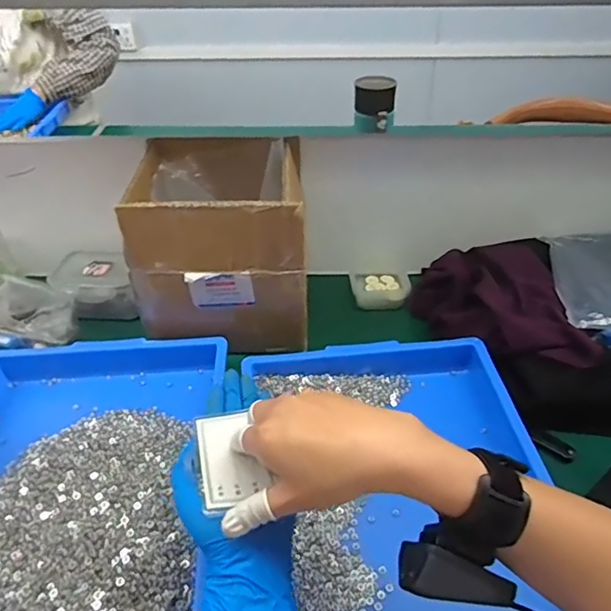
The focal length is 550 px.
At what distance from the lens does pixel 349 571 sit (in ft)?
1.60

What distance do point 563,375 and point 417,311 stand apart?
0.710 ft

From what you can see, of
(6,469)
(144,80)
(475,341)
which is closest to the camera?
(6,469)

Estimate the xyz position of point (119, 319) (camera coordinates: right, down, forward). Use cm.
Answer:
(-25.9, 2.0, 76.2)

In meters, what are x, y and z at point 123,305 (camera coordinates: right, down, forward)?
(-0.254, -0.001, 0.762)

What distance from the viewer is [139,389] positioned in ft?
2.21

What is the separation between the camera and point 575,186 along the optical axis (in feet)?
2.63

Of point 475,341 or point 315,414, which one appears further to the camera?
point 475,341

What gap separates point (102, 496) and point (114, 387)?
16.9 centimetres

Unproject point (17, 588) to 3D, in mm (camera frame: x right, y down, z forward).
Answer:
(-249, 245, 471)

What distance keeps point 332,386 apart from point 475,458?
1.048ft

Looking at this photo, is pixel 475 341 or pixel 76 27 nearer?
pixel 475 341

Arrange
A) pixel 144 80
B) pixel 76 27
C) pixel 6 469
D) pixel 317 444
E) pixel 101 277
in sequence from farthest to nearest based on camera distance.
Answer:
pixel 144 80
pixel 76 27
pixel 101 277
pixel 6 469
pixel 317 444

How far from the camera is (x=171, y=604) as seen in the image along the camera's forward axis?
463mm

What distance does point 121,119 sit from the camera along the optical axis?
2.19m

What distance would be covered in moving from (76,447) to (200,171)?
1.230 feet

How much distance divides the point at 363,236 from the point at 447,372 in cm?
23.5

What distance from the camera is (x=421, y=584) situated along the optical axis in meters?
0.32

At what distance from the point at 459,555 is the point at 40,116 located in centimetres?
137.3

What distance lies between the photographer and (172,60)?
2.13 metres

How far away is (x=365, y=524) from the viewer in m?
0.52

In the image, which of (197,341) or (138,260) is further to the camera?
(197,341)

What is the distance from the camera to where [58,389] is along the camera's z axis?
675mm
